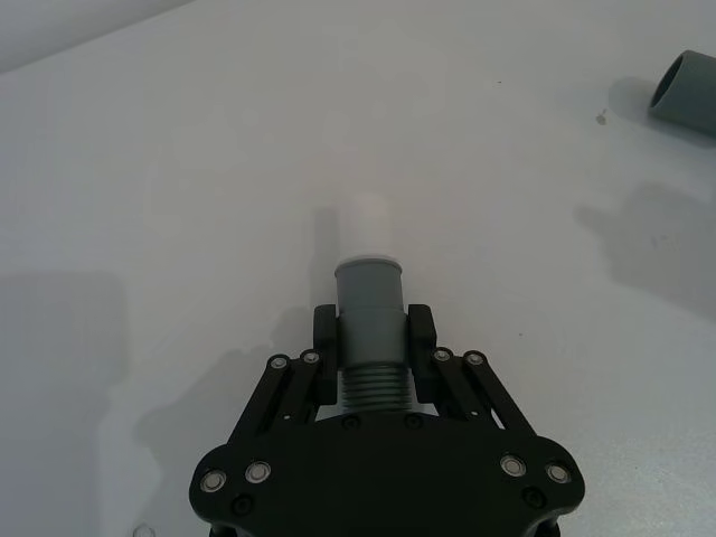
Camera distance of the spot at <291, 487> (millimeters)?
The distance between the lens and the spot at <291, 487> is 102 millimeters.
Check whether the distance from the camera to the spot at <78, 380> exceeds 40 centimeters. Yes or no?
No.
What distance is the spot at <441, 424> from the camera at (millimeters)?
The camera sees the spot at <441, 424> at a depth of 119 millimeters.
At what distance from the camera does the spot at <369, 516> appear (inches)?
The distance between the lens and the spot at <369, 516> is 3.7 inches.
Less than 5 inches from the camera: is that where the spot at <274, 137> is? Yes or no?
No.
